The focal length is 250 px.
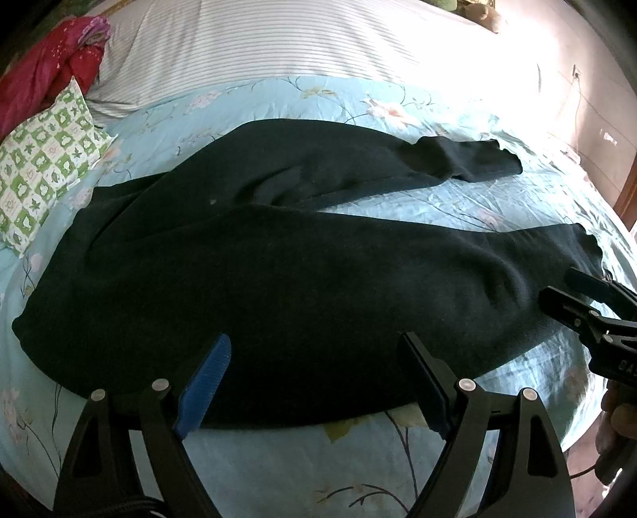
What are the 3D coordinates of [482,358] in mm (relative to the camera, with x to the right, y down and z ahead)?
(121, 65, 137)

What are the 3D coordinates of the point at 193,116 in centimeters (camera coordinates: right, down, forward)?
(-24.8, -31.2, 39.5)

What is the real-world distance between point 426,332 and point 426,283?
3.9cm

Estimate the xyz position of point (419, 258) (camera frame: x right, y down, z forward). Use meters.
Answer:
(0.084, -0.007, 0.181)

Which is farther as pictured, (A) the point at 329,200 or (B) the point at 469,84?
(B) the point at 469,84

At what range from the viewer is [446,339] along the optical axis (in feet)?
0.479

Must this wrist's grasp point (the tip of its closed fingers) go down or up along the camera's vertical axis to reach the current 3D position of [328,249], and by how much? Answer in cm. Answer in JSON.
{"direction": "up", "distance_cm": 4.9}

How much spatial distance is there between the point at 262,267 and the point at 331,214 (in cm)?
7.5

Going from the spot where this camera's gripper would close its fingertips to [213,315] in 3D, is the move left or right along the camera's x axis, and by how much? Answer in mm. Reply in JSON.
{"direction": "left", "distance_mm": 68}

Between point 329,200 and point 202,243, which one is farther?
point 329,200

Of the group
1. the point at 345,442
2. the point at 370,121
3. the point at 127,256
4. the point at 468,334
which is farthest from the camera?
the point at 370,121

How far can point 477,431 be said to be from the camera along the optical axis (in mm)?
47

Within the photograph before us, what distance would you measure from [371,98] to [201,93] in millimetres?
398

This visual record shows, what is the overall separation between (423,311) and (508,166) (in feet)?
1.147

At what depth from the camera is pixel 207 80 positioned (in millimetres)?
414

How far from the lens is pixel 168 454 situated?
4.2cm

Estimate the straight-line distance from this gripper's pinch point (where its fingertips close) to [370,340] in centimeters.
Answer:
4.1

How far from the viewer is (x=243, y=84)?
16.84 inches

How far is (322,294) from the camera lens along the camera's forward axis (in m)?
0.165

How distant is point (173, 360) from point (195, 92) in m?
0.608

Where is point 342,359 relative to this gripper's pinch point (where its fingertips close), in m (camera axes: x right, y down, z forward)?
(0.018, 0.020, 0.010)

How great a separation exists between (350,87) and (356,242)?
466 mm

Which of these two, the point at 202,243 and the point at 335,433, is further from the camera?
the point at 202,243

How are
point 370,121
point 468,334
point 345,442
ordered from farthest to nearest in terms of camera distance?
point 370,121
point 468,334
point 345,442

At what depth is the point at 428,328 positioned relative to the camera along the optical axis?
0.151 meters

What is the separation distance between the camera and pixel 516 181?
11.20 inches

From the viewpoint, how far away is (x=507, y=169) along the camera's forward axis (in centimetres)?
29.0
